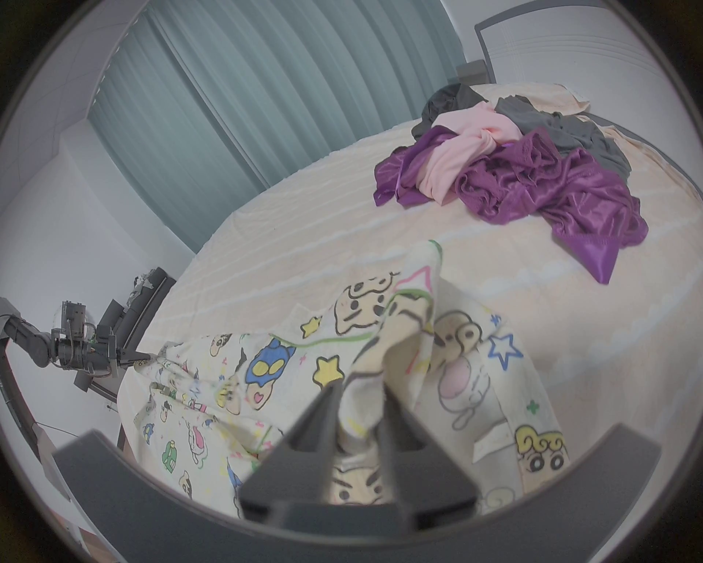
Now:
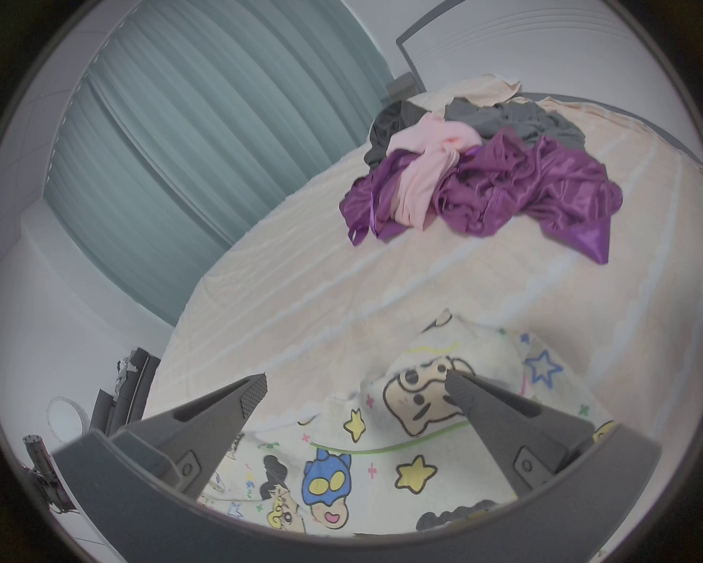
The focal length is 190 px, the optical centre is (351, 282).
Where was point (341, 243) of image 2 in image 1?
[366, 201]
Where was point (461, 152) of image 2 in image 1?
[498, 143]
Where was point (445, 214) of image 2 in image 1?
[463, 193]
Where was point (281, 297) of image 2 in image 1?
[300, 237]
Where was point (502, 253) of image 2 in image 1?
[505, 241]
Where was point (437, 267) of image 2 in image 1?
[441, 237]
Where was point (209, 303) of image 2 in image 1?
[235, 235]
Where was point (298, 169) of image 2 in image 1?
[350, 130]
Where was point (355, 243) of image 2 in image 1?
[378, 204]
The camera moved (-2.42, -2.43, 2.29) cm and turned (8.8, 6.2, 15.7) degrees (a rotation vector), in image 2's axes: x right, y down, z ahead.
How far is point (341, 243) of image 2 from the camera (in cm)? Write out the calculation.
In image 1: (366, 201)
Lens distortion: small
Corrected for the turn = (366, 201) rotated by (-8.8, -6.2, -15.7) degrees = (328, 235)
Shift in x = 328 - 341 = -13 px
Pixels from centre = 328 - 351 = -23 px
Depth = (focal length · move right - pixels from centre · move ahead) / shift = (190 · (-2.42) - (-23) · 2.29) / (-13) = (-459.8 - (-52.67)) / (-13) = -407.13 / (-13) = 31.3 cm
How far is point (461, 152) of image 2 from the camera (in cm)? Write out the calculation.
In image 1: (498, 143)
Lens distortion: too large to triangulate
Depth by eye ≈ 18.9 cm
